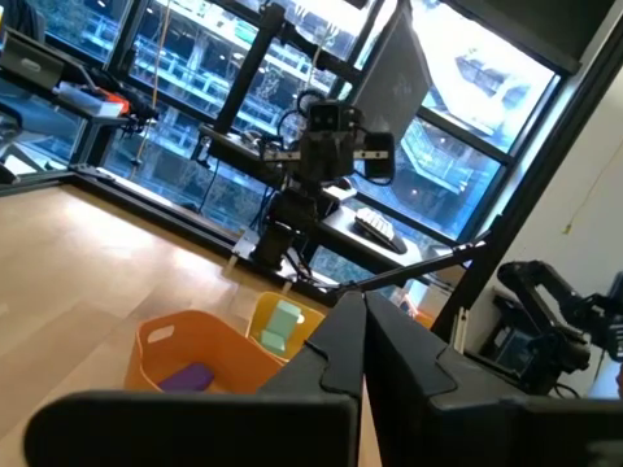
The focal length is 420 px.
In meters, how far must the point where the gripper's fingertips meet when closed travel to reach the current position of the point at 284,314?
0.41

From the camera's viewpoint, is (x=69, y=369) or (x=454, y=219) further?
(x=454, y=219)

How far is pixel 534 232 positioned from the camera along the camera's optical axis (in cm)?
297.4

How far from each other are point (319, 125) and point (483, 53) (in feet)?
11.00

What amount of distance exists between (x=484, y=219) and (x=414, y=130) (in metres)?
0.95

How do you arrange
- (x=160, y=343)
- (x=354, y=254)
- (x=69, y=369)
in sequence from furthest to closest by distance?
1. (x=354, y=254)
2. (x=160, y=343)
3. (x=69, y=369)

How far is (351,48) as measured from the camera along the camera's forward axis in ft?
11.43

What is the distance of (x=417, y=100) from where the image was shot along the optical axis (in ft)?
4.72

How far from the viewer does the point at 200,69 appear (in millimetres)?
3384

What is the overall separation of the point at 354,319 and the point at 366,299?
0.01 m

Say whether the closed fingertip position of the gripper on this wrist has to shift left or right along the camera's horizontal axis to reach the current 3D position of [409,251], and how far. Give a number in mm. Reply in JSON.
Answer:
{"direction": "right", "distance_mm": 328}

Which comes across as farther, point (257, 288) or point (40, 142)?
point (40, 142)

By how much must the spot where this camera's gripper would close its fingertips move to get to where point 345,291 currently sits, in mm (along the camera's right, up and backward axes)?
(53, -89, -683)

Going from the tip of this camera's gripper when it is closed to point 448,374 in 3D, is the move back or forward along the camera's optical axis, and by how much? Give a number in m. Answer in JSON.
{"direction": "back", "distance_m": 0.047}

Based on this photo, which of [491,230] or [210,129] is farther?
[210,129]

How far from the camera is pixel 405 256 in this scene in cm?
131.4

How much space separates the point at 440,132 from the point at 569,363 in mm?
2999

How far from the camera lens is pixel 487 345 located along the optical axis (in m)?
3.46

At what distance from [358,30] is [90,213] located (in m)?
3.32

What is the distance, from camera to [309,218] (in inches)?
28.06

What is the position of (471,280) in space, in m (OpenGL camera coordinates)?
(0.299, -0.088, -0.773)

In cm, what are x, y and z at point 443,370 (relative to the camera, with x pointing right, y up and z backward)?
(2.0, -2.1, -6.4)

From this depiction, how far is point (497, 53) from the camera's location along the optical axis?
3.40 metres

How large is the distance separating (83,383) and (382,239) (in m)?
1.04

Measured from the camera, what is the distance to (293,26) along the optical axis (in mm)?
1250

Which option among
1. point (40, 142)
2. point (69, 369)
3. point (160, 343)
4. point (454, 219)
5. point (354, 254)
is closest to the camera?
point (69, 369)

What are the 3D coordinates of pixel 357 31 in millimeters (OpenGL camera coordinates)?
(383, 1669, -3458)
